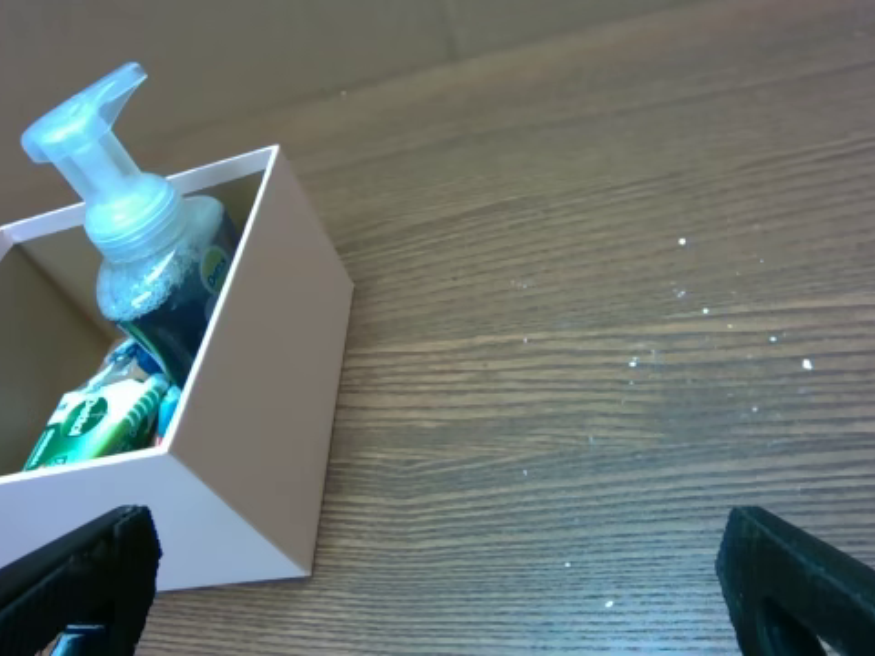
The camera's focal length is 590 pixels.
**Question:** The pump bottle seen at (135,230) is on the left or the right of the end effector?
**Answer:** Left!

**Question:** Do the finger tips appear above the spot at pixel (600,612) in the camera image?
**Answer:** Yes.

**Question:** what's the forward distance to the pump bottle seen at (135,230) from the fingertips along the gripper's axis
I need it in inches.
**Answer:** About 6.8 inches.

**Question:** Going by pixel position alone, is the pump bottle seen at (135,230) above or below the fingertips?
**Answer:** Above.

